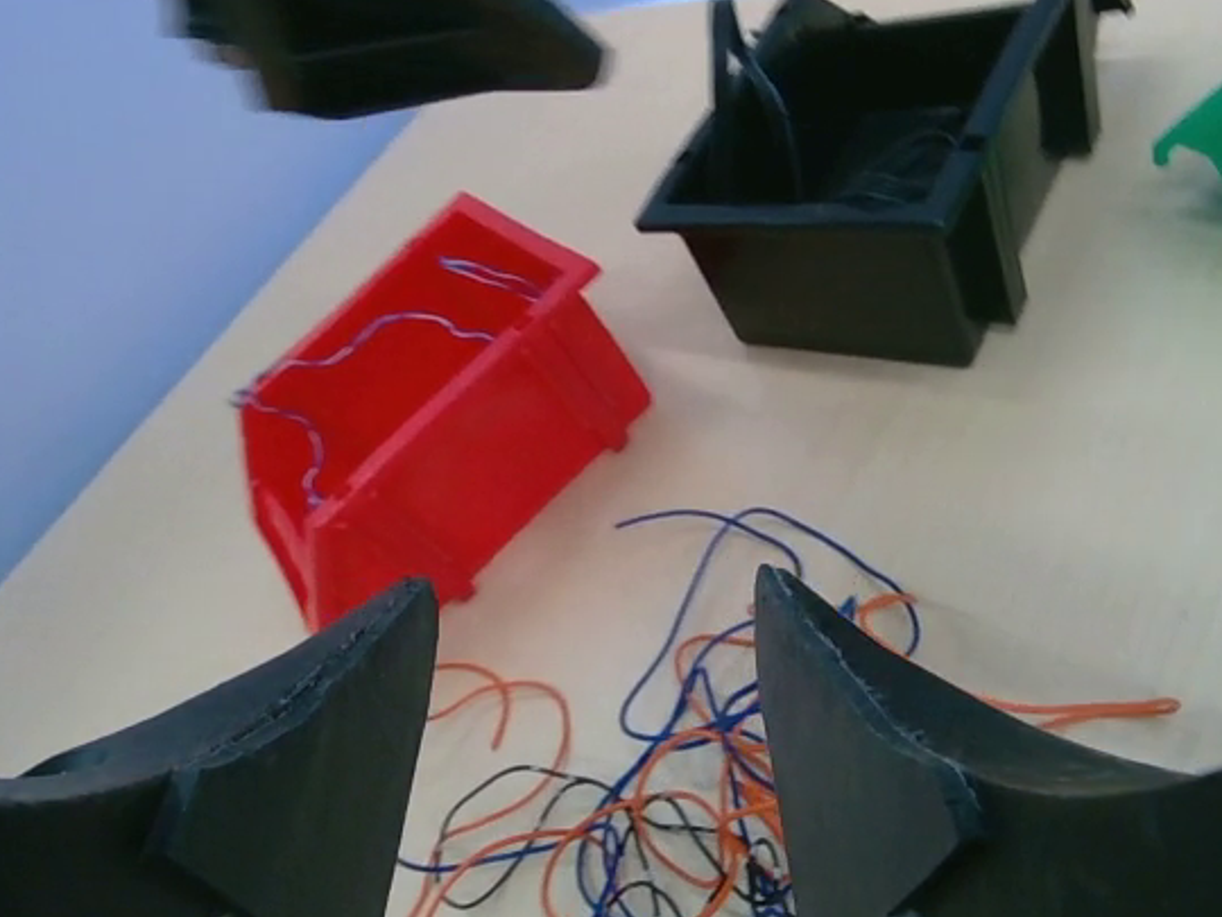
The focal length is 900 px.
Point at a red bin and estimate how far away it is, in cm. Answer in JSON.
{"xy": [417, 429], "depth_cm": 32.0}
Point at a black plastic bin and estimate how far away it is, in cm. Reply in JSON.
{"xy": [904, 143], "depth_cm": 40.5}
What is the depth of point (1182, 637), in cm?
23.7
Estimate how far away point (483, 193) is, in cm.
57.7
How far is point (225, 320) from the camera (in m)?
0.681
